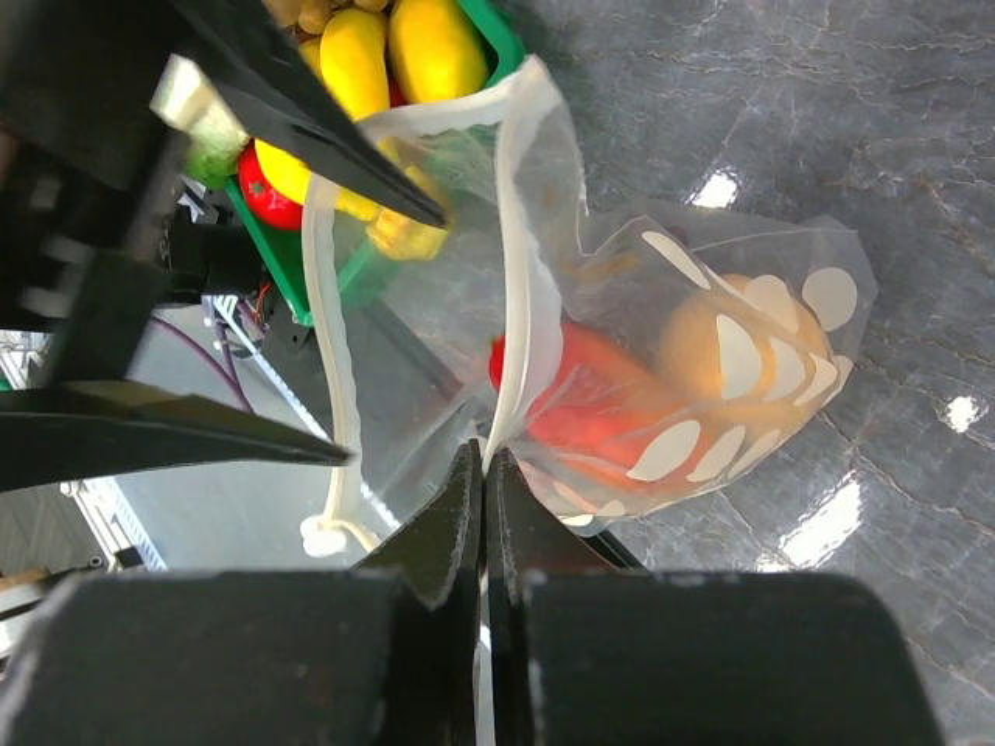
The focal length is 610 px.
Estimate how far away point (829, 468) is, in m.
0.315
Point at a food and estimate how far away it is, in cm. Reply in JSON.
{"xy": [437, 55], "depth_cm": 33.8}
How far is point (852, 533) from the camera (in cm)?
31.3
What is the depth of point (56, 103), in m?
0.127
